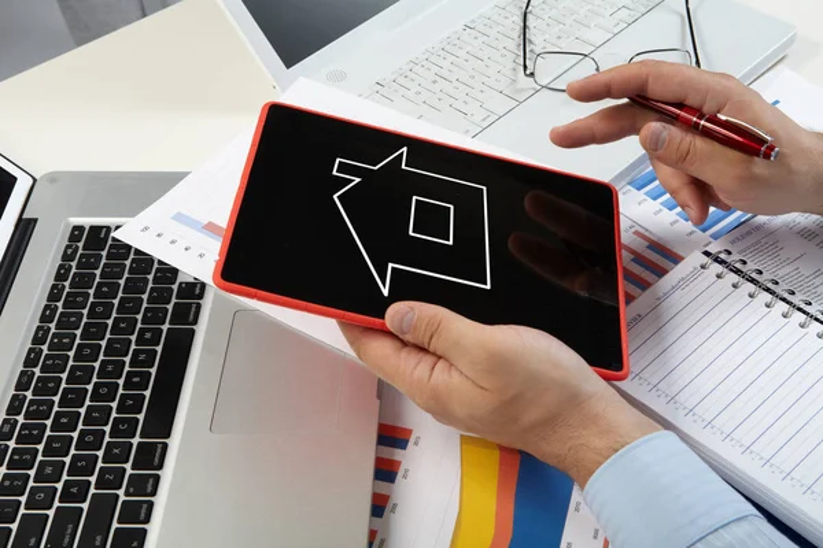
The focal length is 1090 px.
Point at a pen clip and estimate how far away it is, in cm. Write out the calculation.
Position in the image: (746, 128)
Edges: (718, 114), (772, 140)
Span in pixels = √((772 - 718)² + (140 - 114)²) = 60 px
Real span ≈ 3.4 cm
Distance from the camera = focal length · real span / span in pixels = 1090 · 3.4 / 60 = 61.8 cm
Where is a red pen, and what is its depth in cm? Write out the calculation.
Position in the image: (716, 128)
Edges: (628, 97), (779, 151)
Span in pixels = √((779 - 628)² + (151 - 97)²) = 160 px
Real span ≈ 9.2 cm
Distance from the camera = focal length · real span / span in pixels = 1090 · 9.2 / 160 = 62.7 cm
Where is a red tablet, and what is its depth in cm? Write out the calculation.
Position in the image: (424, 234)
Edges: (239, 193), (622, 276)
Span in pixels = √((622 - 239)² + (276 - 193)²) = 392 px
Real span ≈ 21.1 cm
Distance from the camera = focal length · real span / span in pixels = 1090 · 21.1 / 392 = 58.7 cm
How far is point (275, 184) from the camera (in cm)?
58.0
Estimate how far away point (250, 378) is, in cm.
61.9
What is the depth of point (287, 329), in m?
0.639
